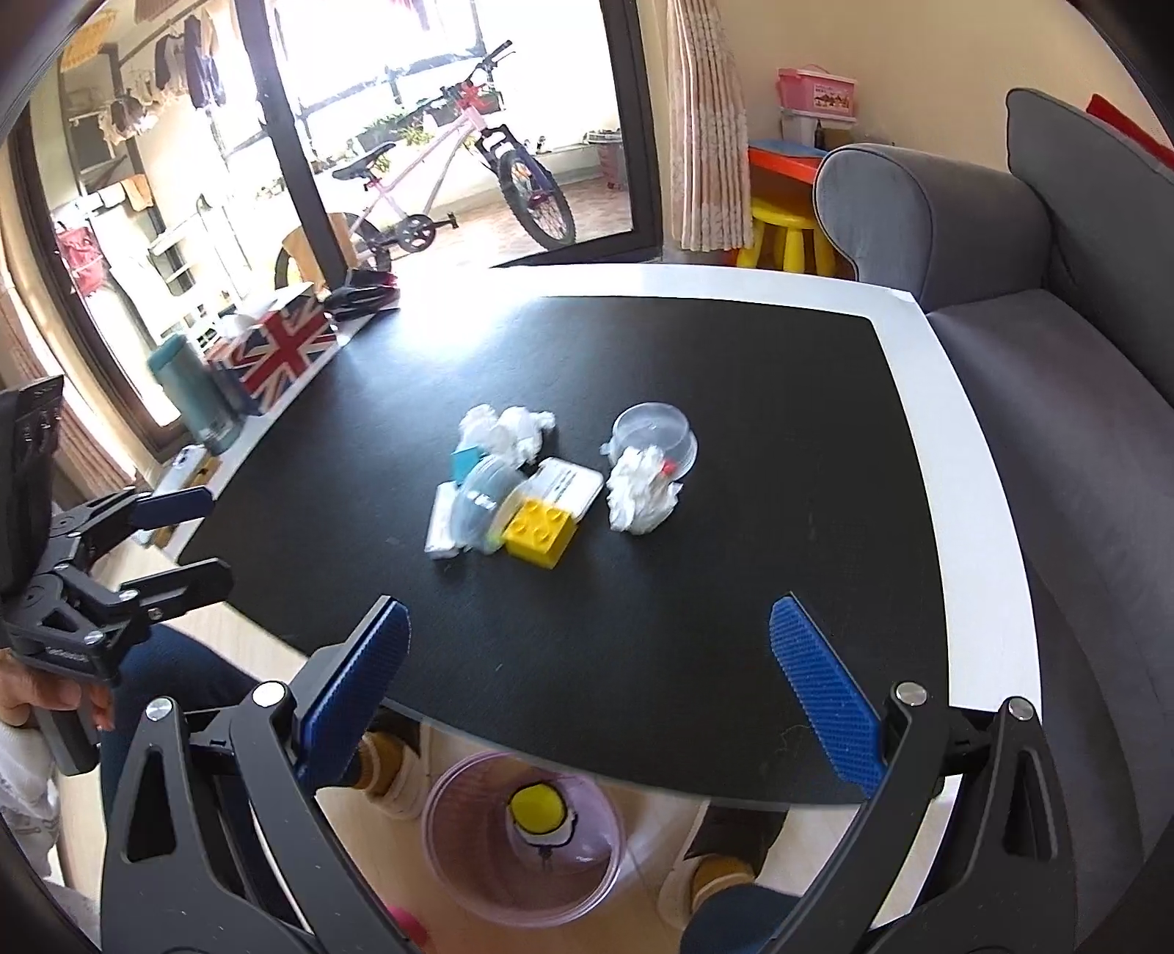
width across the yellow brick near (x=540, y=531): 4 cm
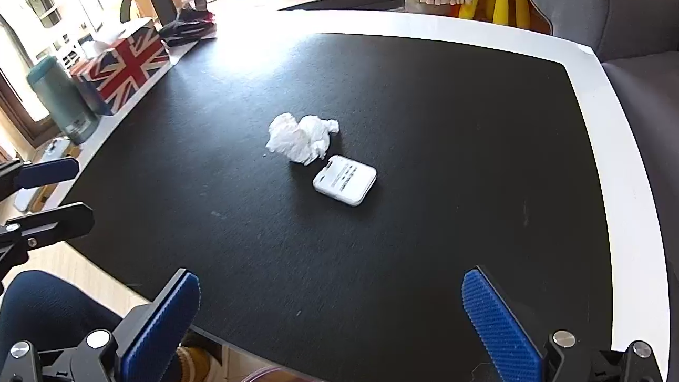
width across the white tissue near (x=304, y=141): 6 cm
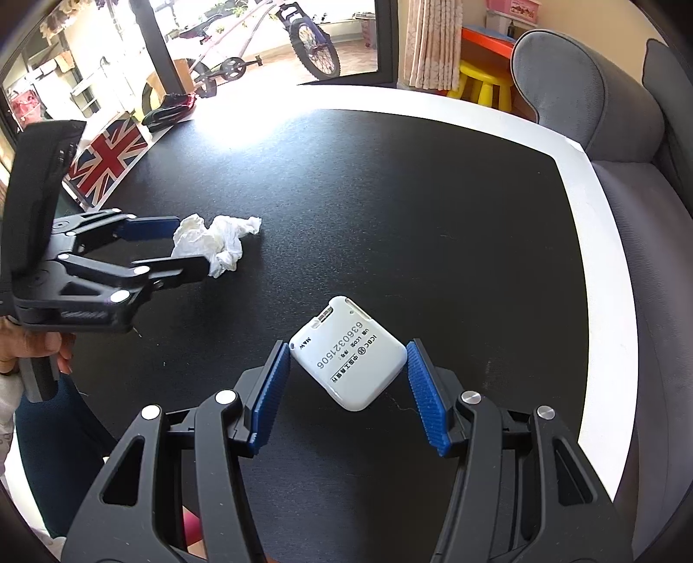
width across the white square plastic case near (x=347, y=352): 5 cm
